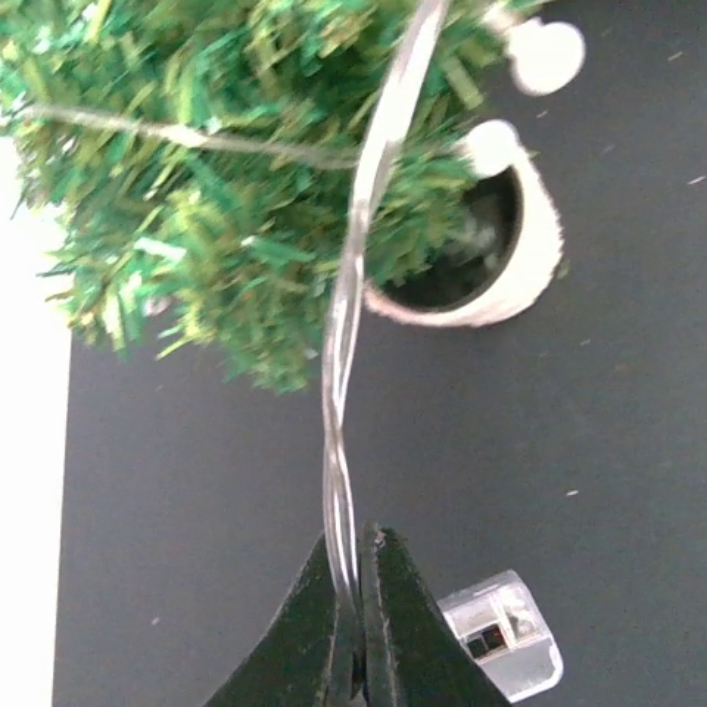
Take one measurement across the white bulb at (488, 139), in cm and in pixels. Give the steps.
True size ≈ 1.5 cm
Edge pixels: (481, 123), (503, 170)
Size in pixels = √((503 − 481)² + (170 − 123)²) = 52 px
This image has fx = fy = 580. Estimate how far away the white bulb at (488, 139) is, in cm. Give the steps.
Distance from the camera = focal length × true size / size in pixels = 580 × 1.5 / 52 = 16.7 cm
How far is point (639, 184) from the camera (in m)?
0.303
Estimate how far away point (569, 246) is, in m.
0.323
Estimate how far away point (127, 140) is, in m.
0.145
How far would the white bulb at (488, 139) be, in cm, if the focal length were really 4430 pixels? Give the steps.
Distance from the camera = focal length × true size / size in pixels = 4430 × 1.5 / 52 = 127.8 cm
